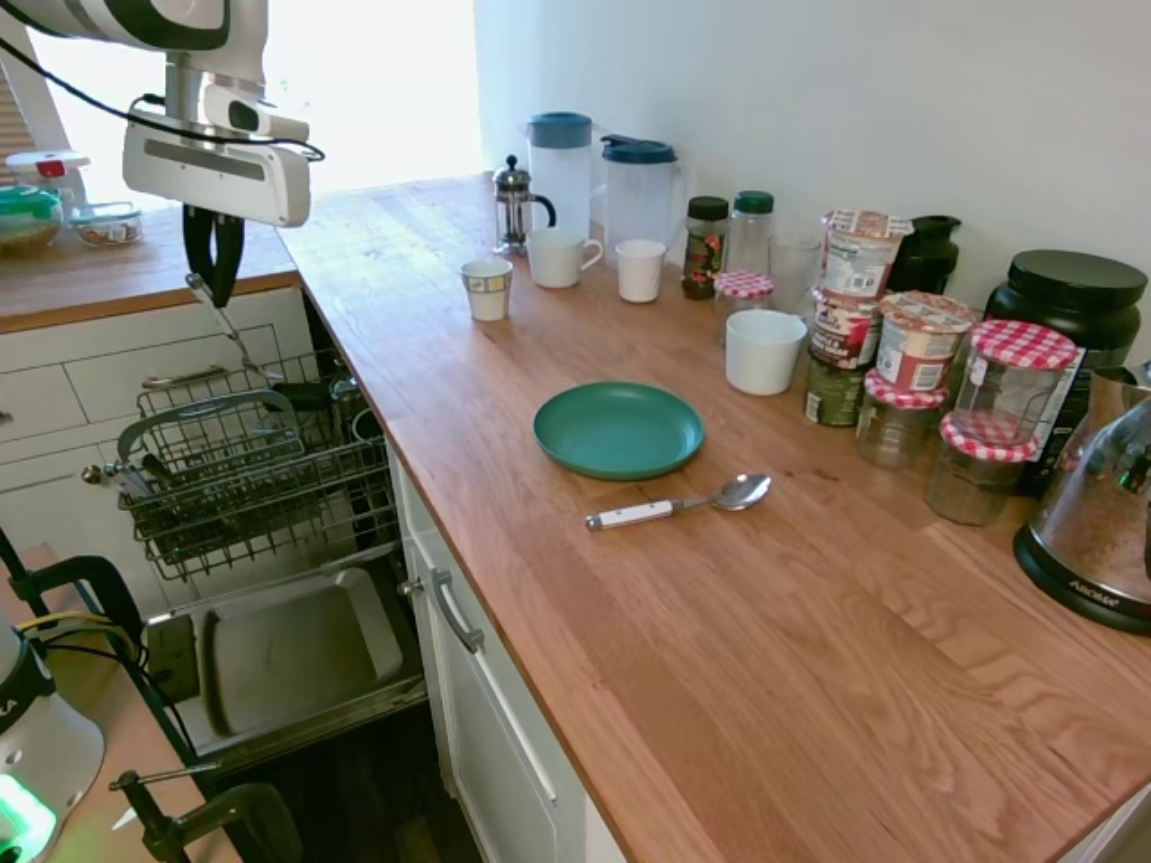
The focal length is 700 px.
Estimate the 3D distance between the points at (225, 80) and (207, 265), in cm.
18.0
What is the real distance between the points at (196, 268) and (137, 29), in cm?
23.0
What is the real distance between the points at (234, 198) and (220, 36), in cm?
14.0
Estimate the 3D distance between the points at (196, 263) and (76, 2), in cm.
23.8
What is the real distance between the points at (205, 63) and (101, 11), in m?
0.092
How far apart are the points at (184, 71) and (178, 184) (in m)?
0.110
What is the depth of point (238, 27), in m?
0.638
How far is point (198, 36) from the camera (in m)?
0.594
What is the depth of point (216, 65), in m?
0.639
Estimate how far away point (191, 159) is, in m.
0.692
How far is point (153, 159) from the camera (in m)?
0.701
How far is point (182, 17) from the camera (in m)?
0.575
